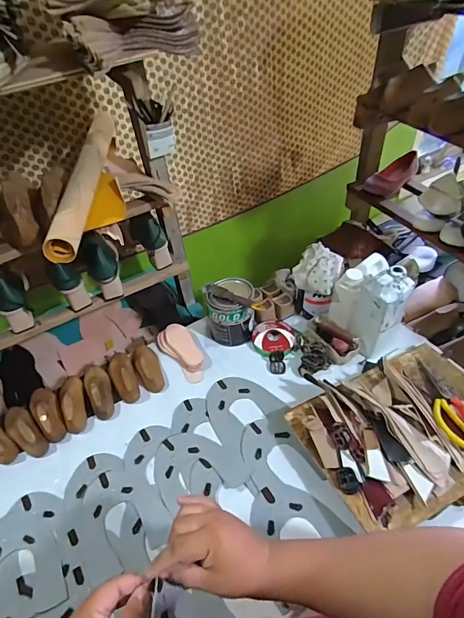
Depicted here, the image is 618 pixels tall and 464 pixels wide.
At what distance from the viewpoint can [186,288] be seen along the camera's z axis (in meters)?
1.141

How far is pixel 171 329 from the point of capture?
923 mm

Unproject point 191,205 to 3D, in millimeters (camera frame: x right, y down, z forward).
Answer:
(-137, -348, 1282)

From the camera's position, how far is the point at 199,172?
4.001 ft

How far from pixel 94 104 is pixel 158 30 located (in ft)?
1.378

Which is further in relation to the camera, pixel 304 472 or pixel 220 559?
pixel 304 472

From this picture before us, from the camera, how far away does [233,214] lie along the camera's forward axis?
1.402 meters

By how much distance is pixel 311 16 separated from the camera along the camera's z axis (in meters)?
1.115

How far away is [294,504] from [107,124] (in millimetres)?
908

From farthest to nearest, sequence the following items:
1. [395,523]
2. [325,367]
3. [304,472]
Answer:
1. [325,367]
2. [304,472]
3. [395,523]

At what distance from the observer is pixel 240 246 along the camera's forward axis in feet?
4.808

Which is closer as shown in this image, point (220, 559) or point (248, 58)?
point (220, 559)

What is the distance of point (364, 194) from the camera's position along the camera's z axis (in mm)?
1123

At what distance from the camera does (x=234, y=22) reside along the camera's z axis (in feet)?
3.298

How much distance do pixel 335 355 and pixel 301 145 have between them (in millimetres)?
877

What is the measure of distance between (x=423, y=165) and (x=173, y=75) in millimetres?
1505

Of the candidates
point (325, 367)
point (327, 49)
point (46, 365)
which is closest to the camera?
point (325, 367)

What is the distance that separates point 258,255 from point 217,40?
2.342 ft

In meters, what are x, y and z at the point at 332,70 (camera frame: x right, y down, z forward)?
(0.334, -0.790, 1.262)

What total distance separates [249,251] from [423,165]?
3.845 ft

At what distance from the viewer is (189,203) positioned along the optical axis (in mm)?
1271

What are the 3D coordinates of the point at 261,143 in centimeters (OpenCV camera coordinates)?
(9.9, -55.5, 127.7)
